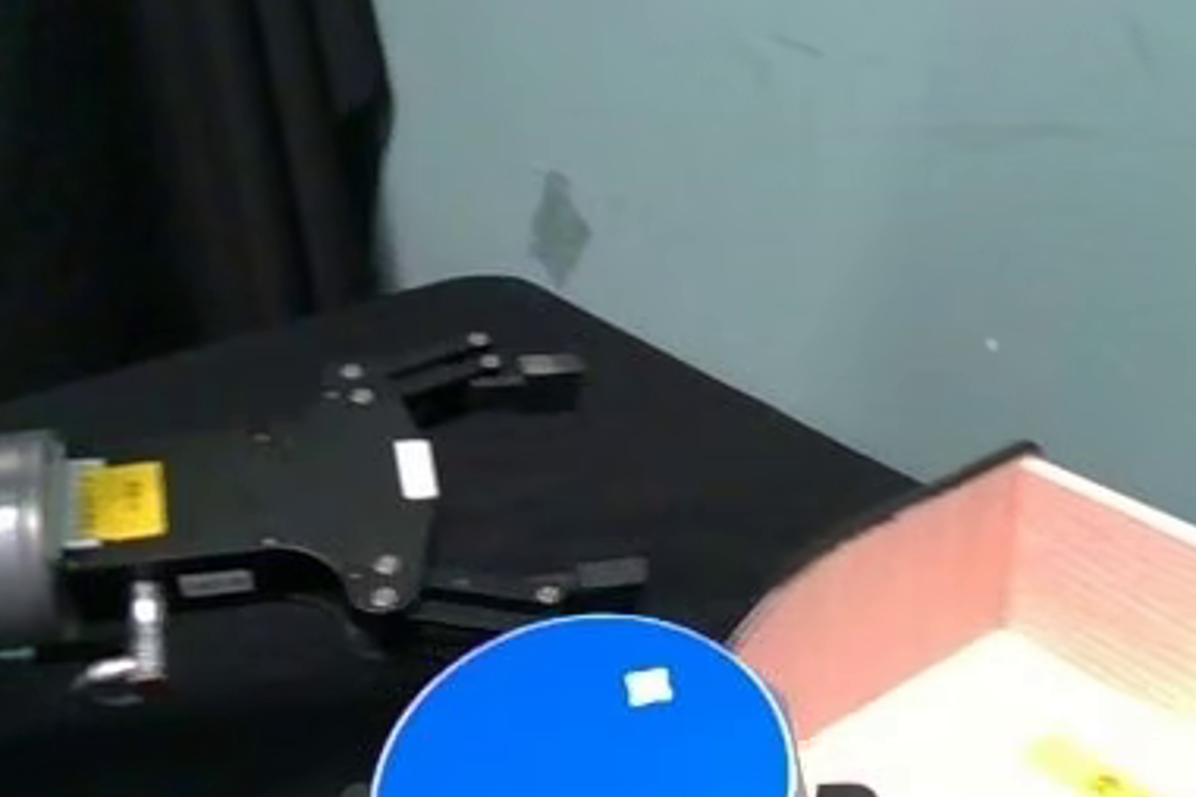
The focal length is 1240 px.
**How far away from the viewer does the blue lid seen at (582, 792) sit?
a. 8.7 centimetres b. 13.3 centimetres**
b

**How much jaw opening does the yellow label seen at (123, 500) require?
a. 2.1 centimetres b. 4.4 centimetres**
a

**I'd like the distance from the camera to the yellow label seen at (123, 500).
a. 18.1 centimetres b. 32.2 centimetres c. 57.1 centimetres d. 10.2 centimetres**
b

